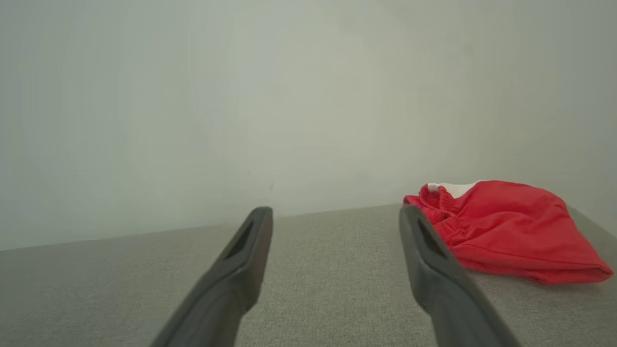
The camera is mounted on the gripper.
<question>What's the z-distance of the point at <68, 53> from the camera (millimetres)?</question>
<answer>Maybe 586 millimetres.</answer>
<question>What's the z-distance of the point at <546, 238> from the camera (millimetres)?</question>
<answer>Maybe 249 millimetres.</answer>
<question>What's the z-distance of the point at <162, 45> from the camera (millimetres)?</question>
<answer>Maybe 560 millimetres.</answer>
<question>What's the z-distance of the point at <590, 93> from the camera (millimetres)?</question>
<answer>Maybe 478 millimetres.</answer>
